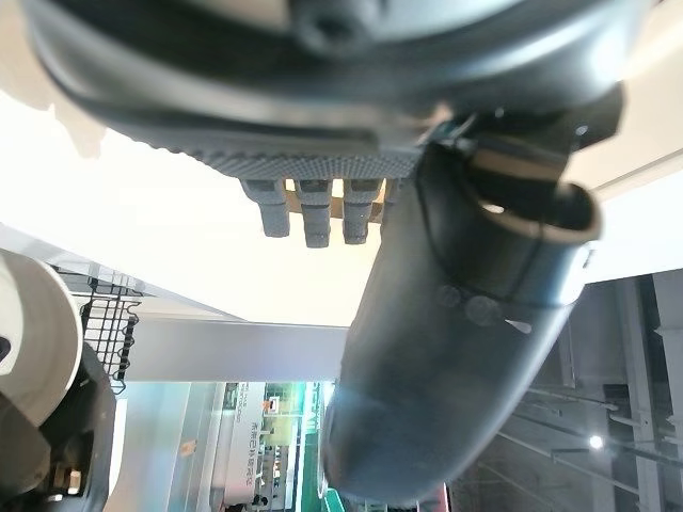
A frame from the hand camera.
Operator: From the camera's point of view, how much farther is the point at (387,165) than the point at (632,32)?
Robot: Approximately 2.2 cm.
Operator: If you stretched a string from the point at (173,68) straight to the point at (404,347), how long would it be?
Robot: Approximately 6.3 cm.
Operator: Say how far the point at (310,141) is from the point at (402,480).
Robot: Approximately 9.3 cm.
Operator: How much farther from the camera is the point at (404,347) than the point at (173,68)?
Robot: Approximately 2.3 cm.
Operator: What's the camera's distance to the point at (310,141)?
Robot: Approximately 6.1 cm.
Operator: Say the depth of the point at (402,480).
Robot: Approximately 9.4 cm.
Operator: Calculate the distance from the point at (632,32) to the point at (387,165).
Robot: Approximately 4.3 cm.
